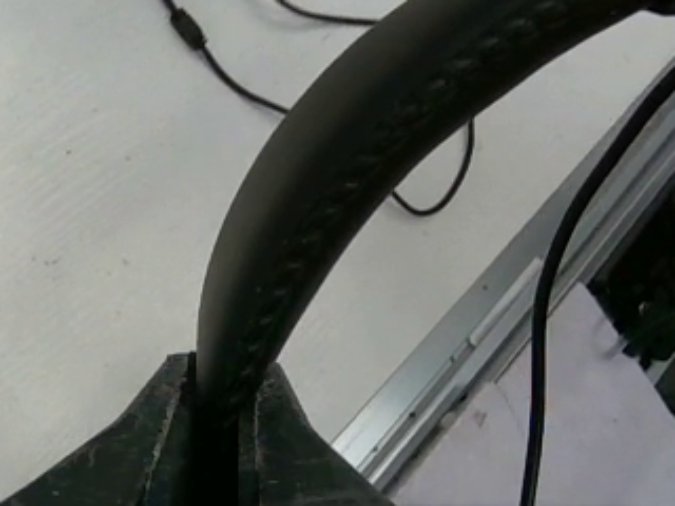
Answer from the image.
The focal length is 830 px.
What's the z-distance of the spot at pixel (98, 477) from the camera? 8.8 centimetres
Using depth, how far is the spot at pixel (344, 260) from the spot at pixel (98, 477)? 34.5 centimetres
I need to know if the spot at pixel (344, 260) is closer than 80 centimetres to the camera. yes
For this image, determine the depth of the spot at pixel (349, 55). 11.1 centimetres
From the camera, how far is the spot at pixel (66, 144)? 36.8 centimetres
